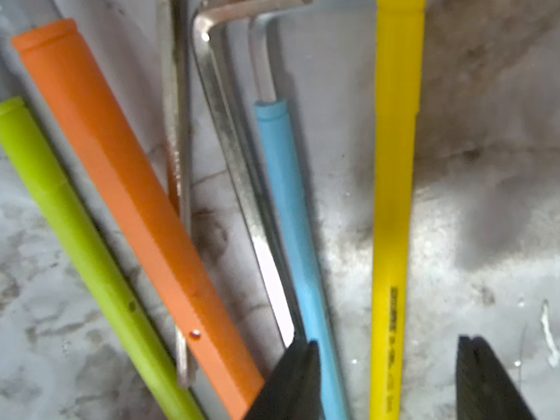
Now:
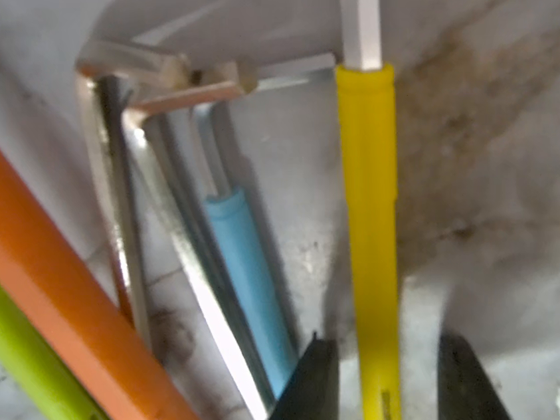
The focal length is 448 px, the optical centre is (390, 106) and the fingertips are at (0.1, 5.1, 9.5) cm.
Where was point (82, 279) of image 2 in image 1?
[145, 163]
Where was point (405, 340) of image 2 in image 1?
[414, 250]
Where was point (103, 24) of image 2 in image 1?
out of view
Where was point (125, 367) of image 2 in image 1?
[172, 246]
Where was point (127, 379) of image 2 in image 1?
[172, 257]
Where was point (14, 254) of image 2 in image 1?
[93, 131]
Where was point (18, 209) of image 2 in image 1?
[101, 94]
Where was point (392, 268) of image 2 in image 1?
[408, 178]
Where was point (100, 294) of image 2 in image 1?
[156, 181]
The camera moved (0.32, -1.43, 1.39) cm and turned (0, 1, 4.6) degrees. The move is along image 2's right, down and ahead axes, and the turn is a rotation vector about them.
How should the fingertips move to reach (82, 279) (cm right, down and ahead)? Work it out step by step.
Same point in image 1: (145, 163)
Lens distortion: small
Without the rotation = (145, 163) rotated by (0, -1, -4.6) degrees = (140, 184)
Shift in y = 184 - 279 = -95 px
Pixels from centre = 184 - 106 = 78 px
Depth = (focal length × move down - pixels from centre × move ahead) / shift = (448 × (-1.43) - 78 × 1.39) / (-95) = (-640.64 - 108.42) / (-95) = -749.06 / (-95) = 7.9 cm
Right of the camera ≈ -5.4 cm
Down from the camera ≈ 2.8 cm
Offset = (right, down, depth) - fingertips = (-5.4, 2.8, 7.9) - (0.1, 5.1, 9.5) = (-5.5, -2.3, -1.6) cm
If I closed now, would that point be between the fingertips? no
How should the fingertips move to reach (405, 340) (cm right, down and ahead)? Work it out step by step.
Same point in image 1: (414, 250)
Lens distortion: small
Without the rotation = (414, 250) rotated by (0, -1, -4.6) degrees = (418, 248)
Shift in y = 248 - 340 = -92 px
Pixels from centre = 248 - 106 = 142 px
Depth = (focal length × move down - pixels from centre × move ahead) / shift = (448 × (-1.43) - 142 × 1.39) / (-92) = (-640.64 - 197.38) / (-92) = -838.02 / (-92) = 9.1 cm
Right of the camera ≈ 0.3 cm
Down from the camera ≈ 4.4 cm
Offset = (right, down, depth) - fingertips = (0.3, 4.4, 9.1) - (0.1, 5.1, 9.5) = (0.2, -0.7, -0.4) cm
If I closed now, would that point be between the fingertips? yes
